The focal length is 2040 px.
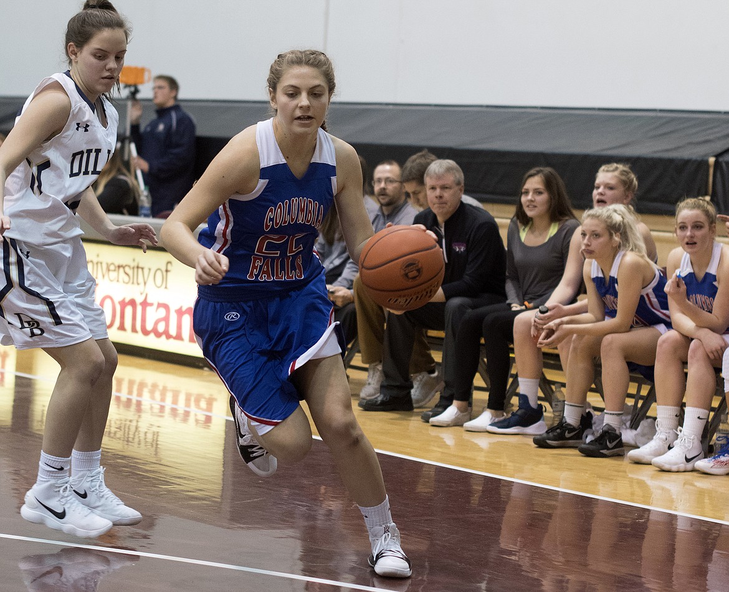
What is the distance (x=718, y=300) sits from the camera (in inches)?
422

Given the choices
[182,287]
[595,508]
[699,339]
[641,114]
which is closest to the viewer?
[595,508]

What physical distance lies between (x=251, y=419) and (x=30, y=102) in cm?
137

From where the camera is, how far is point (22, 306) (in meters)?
7.00

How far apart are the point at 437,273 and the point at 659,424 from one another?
159 inches

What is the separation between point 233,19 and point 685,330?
16713 millimetres

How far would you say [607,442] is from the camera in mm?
11172

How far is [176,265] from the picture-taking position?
15.3m

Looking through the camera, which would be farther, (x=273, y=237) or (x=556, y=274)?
(x=556, y=274)

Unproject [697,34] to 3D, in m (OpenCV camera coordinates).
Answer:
(3.11, -2.44, 19.08)

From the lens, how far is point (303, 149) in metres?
6.86

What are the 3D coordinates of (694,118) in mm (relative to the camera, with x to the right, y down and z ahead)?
(2977, -1605, 18437)

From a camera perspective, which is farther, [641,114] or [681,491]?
[641,114]

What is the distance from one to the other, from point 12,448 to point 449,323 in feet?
12.4

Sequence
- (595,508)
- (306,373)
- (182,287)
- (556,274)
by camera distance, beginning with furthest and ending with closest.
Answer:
1. (182,287)
2. (556,274)
3. (595,508)
4. (306,373)

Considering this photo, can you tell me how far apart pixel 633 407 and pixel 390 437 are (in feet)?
5.15

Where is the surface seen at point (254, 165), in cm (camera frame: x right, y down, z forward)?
(-36, -43, 666)

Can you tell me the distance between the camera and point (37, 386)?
13.4 meters

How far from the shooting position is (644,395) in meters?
14.6

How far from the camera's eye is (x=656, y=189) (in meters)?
16.7

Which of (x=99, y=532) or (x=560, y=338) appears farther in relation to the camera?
(x=560, y=338)

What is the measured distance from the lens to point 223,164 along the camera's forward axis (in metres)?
6.56

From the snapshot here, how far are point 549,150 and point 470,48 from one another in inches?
187
